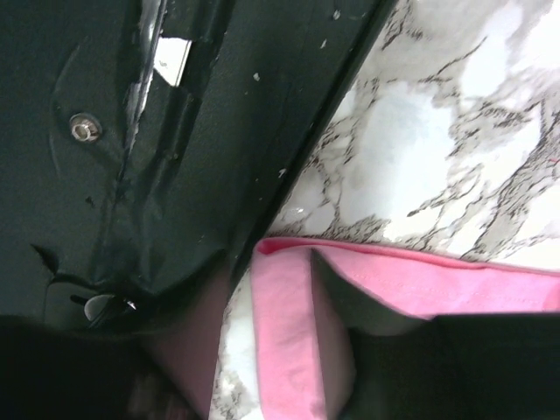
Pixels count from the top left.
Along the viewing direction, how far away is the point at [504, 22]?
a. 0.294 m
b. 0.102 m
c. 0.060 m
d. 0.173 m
b

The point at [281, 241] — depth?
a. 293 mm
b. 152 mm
b

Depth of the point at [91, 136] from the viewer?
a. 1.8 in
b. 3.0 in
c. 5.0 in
c

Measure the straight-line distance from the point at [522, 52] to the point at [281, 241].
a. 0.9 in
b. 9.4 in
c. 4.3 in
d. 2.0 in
c

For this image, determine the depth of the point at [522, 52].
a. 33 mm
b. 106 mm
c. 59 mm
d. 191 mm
b

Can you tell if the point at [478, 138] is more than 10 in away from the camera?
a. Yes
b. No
b

